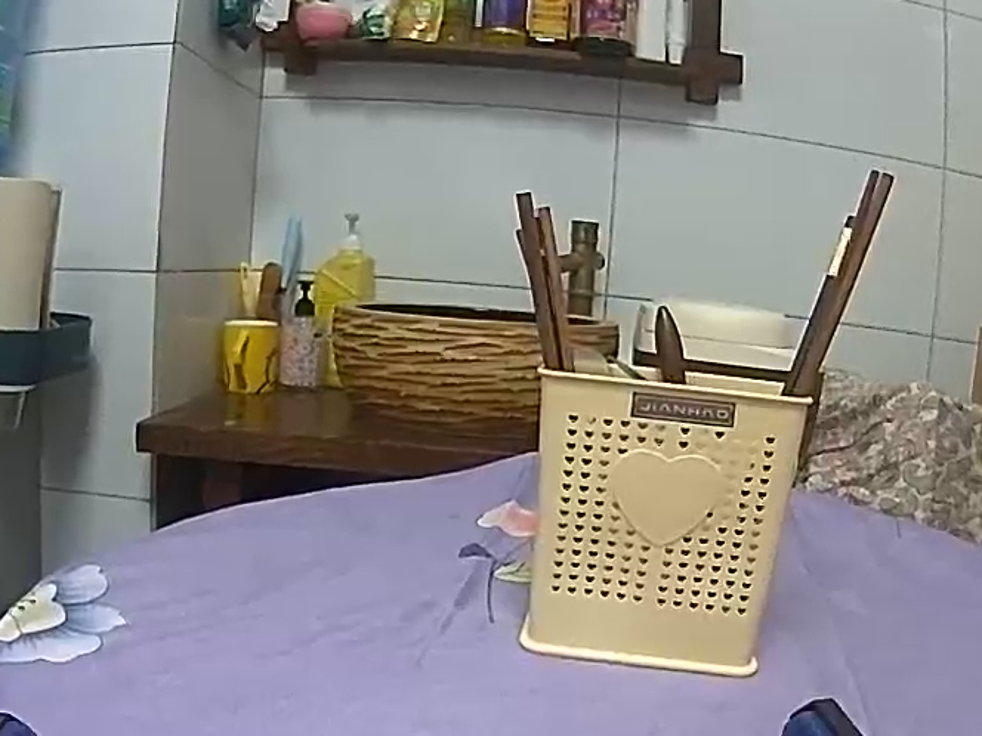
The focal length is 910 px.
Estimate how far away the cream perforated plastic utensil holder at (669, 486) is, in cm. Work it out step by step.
True size ≈ 12.9 cm
Opposite edges: (537, 505), (779, 532)
Size in the image = √((779 − 537)² + (532 − 505)²) = 244 px
Distance = focal length × true size ÷ size in the image = 910 × 12.9 ÷ 244 = 48.1 cm
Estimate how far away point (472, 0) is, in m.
1.295
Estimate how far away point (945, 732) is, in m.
0.389
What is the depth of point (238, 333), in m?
1.309
